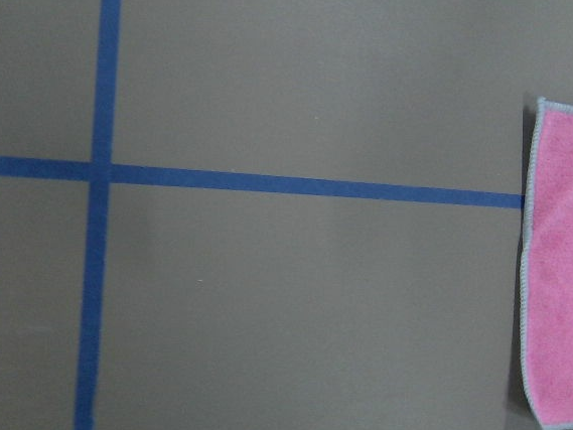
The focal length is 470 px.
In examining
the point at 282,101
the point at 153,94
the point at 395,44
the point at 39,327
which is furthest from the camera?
the point at 395,44

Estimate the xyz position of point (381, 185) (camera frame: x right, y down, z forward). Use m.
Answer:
(0.061, -0.019, 0.300)

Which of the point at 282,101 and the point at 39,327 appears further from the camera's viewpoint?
the point at 282,101

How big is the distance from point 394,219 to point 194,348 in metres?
0.148

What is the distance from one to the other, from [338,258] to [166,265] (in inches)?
4.09

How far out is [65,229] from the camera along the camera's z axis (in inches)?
9.46

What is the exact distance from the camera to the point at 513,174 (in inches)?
13.20

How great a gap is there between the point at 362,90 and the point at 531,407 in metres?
0.258

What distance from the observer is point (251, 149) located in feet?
0.894

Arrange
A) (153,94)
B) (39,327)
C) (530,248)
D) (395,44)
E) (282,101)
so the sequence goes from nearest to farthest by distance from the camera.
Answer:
(39,327) → (153,94) → (282,101) → (395,44) → (530,248)

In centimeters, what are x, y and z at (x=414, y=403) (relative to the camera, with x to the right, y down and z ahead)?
(8.5, 12.5, 30.7)

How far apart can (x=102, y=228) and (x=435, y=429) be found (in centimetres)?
25.0

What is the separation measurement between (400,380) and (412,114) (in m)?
0.175

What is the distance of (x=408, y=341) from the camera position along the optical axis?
30.6 cm

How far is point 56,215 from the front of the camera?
23.9cm

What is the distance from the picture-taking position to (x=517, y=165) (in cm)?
33.7

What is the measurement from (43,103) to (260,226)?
0.424 ft

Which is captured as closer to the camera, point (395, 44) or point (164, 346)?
point (164, 346)

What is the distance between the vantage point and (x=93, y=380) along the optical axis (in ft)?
0.799

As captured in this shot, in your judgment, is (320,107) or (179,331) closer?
(179,331)

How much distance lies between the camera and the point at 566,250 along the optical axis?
1.138ft

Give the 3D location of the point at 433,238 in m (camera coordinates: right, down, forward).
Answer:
(0.099, 0.016, 0.313)

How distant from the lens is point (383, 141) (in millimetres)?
301
